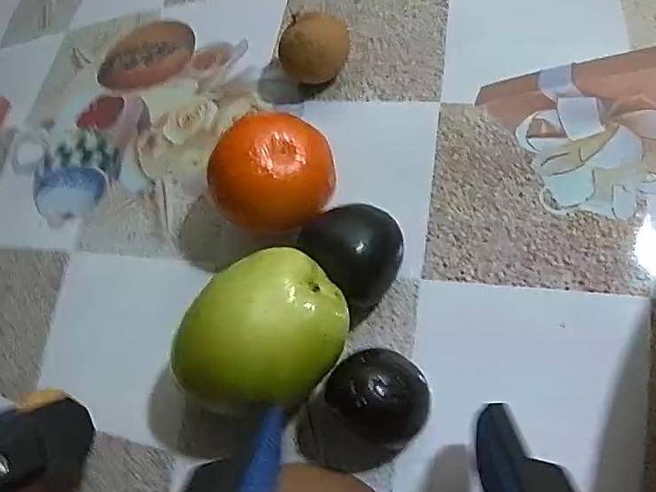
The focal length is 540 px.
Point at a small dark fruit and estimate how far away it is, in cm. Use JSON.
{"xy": [377, 391], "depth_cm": 12.4}
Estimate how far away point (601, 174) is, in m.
0.152
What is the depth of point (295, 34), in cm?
16.5
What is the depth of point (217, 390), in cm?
12.4
